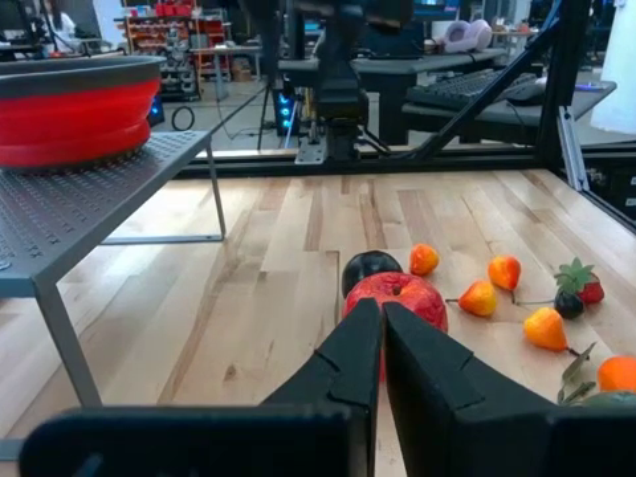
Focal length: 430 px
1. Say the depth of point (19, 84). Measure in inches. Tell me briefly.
Depth: 13.9 inches.
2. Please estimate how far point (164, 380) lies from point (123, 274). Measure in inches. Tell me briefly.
About 8.0 inches, straight-line.
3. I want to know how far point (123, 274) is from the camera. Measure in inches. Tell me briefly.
Its depth is about 20.7 inches.
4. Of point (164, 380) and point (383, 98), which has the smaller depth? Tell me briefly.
Closer: point (164, 380)
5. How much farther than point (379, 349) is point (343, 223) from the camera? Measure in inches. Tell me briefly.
20.8 inches, approximately.
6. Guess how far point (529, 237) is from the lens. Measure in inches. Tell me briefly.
Looks like 21.5 inches.
